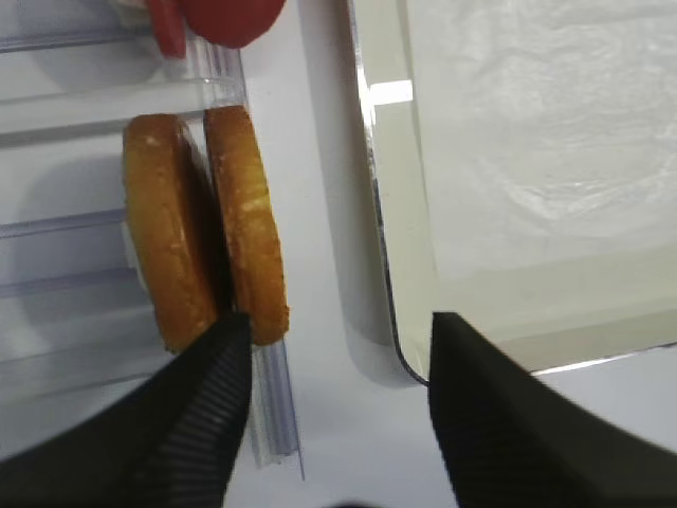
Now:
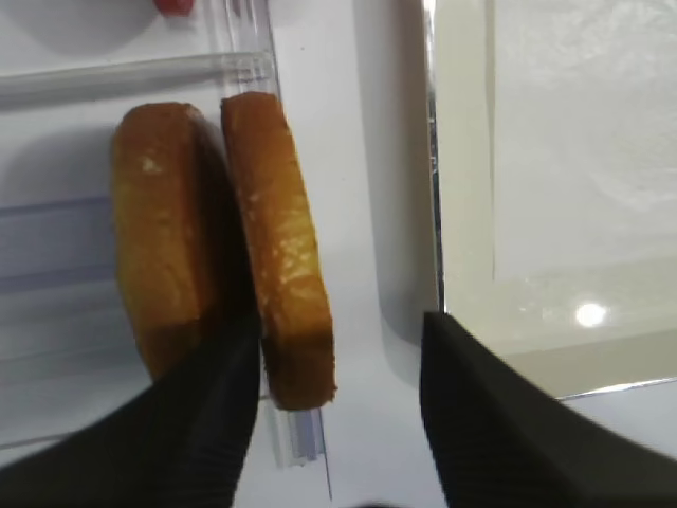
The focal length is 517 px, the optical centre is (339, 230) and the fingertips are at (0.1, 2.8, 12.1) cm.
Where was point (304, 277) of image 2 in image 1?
[258, 211]
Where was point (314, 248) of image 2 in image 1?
[267, 192]
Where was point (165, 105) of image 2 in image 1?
[162, 114]
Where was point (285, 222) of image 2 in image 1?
[245, 173]
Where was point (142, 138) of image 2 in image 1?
[146, 124]
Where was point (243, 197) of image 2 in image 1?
[217, 159]
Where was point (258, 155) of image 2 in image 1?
[228, 131]
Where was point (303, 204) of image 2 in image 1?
[259, 163]
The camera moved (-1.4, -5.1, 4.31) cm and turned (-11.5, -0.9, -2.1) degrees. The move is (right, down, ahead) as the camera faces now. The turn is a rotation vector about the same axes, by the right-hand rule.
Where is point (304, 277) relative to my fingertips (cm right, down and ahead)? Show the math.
Same point in image 1: (258, 211)
Lens distortion: small
Corrected for the turn = (258, 211) rotated by (11.5, 0.9, 2.1) degrees = (267, 102)
Disparity in y = 102 - 277 = -175 px
Pixels from centre = 102 - 230 = -128 px
Depth = (focal length × move down - pixels from centre × move ahead) / disparity = (517 × (-5.1) - (-128) × 4.31) / (-175) = (-2636.7 - (-551.68)) / (-175) = -2085.02 / (-175) = 11.9 cm
Right of the camera = (x - centre x) × depth / focal length = (304 - 339) × 11.9 / 517 = -0.8 cm
Down from the camera = (y - centre y) × depth / focal length = (277 - 230) × 11.9 / 517 = 1.1 cm
Offset = (right, down, depth) - fingertips = (-0.8, 1.1, 11.9) - (0.1, 2.8, 12.1) = (-0.9, -1.7, -0.2) cm
Between the fingers? maybe
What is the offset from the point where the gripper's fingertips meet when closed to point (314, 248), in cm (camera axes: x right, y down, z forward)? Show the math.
Same point in image 1: (267, 192)
Lens distortion: small
Corrected for the turn = (267, 192) rotated by (11.5, 0.9, 2.1) degrees = (276, 82)
Disparity in y = 82 - 248 = -166 px
Pixels from centre = 82 - 230 = -148 px
Depth = (focal length × move down - pixels from centre × move ahead) / disparity = (517 × (-5.1) - (-148) × 4.31) / (-166) = (-2636.7 - (-637.88)) / (-166) = -1998.82 / (-166) = 12.0 cm
Right of the camera = (x - centre x) × depth / focal length = (314 - 339) × 12.0 / 517 = -0.6 cm
Down from the camera = (y - centre y) × depth / focal length = (248 - 230) × 12.0 / 517 = 0.4 cm
Offset = (right, down, depth) - fingertips = (-0.6, 0.4, 12.0) - (0.1, 2.8, 12.1) = (-0.7, -2.4, -0.1) cm
Between the fingers? no
